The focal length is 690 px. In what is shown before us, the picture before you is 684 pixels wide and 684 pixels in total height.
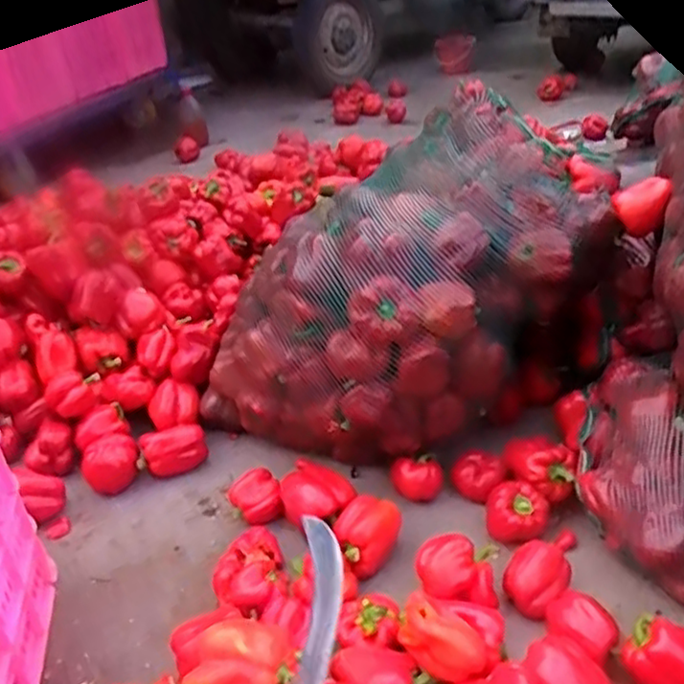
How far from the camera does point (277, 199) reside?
1575mm

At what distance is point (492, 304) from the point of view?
102.2 cm

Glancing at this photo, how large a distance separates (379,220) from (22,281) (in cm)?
74.6

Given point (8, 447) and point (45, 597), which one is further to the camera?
point (8, 447)

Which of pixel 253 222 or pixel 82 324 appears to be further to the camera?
pixel 253 222

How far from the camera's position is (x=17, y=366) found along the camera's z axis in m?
1.22

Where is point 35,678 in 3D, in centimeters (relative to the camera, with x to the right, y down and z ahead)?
(-36.4, 40.1, 82.3)

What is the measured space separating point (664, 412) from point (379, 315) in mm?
380

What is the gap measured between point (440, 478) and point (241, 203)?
0.78m

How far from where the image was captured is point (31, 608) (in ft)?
2.84

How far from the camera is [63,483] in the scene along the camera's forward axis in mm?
1098

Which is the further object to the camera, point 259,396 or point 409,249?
point 259,396

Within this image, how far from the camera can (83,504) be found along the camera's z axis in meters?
1.08

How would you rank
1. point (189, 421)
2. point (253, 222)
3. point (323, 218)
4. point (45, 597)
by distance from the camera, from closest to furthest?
point (45, 597) < point (323, 218) < point (189, 421) < point (253, 222)

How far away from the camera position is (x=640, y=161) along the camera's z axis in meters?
1.35

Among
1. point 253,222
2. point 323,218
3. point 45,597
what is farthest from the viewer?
point 253,222

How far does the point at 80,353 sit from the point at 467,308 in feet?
2.20

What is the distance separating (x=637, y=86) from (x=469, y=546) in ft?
3.23

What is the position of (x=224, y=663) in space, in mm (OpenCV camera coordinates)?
(-108, 296, 636)

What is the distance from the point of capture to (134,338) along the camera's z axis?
1221 millimetres

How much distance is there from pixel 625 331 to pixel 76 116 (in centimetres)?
212.5

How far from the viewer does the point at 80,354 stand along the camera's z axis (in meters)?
1.18

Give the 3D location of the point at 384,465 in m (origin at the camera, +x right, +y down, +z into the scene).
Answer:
(0.067, 0.194, 1.092)
